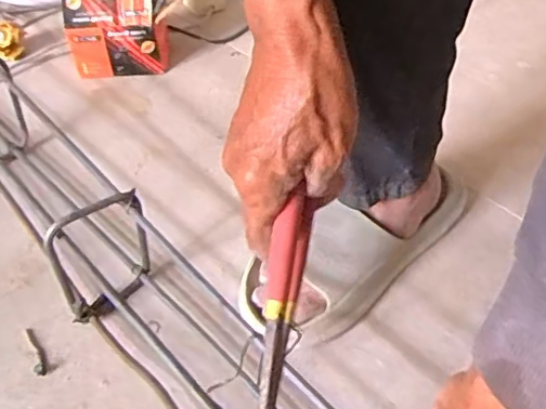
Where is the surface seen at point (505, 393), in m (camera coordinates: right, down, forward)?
(0.093, 0.075, 0.258)

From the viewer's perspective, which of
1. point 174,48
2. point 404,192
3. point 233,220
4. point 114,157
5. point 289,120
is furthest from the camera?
point 174,48

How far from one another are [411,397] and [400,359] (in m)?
0.037

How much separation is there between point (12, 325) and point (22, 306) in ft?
0.065

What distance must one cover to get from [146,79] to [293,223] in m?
0.563

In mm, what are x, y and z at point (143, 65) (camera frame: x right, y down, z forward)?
(-177, -191, 836)

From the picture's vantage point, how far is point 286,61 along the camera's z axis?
1.035 ft

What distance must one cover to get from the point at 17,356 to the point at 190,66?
445 millimetres

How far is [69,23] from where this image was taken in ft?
2.647

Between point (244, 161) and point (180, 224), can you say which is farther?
point (180, 224)

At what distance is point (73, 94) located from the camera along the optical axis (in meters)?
0.843

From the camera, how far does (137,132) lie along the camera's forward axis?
0.782 m

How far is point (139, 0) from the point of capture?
2.653 ft

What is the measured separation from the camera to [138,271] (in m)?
0.619

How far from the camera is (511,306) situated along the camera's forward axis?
0.258 meters

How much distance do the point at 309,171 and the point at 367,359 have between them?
28.8 centimetres

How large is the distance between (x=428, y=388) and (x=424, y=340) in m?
0.049

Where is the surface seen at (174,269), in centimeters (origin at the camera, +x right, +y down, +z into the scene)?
(-9.8, 6.4, 63.3)

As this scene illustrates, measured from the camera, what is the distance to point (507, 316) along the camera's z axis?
259 mm

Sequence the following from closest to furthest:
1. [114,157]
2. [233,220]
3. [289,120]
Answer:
[289,120] < [233,220] < [114,157]

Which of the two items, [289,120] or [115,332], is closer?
[289,120]

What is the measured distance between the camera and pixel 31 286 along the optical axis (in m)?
0.624
